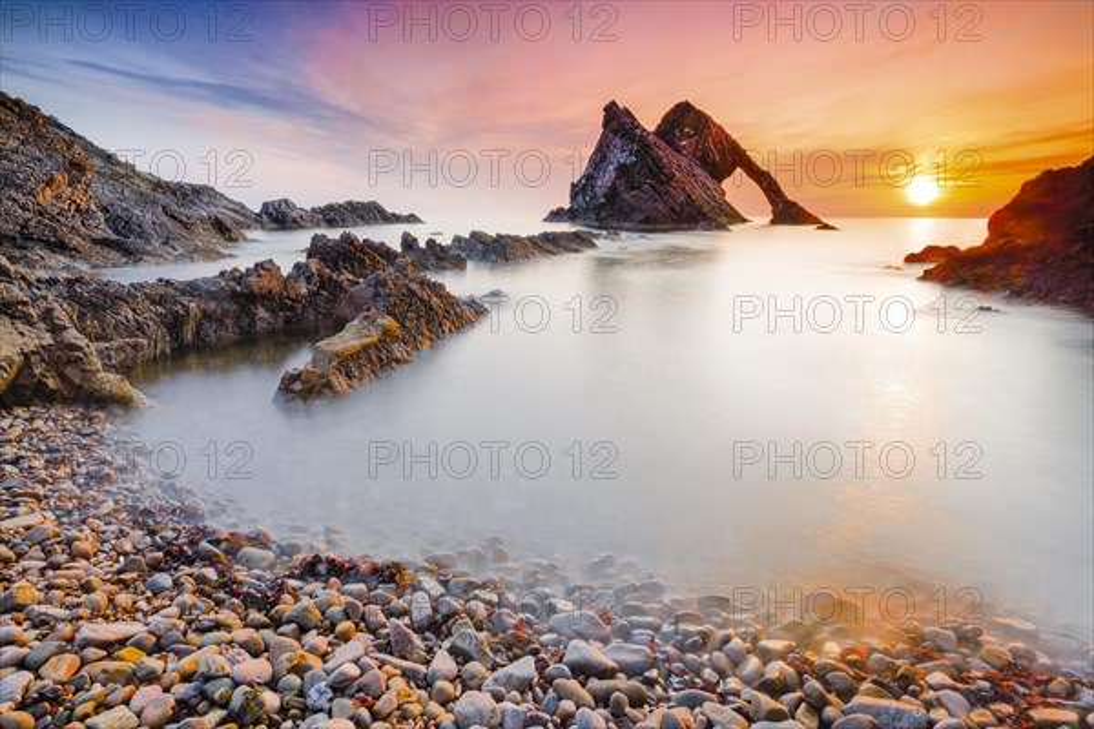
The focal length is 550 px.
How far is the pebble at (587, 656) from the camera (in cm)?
280.5
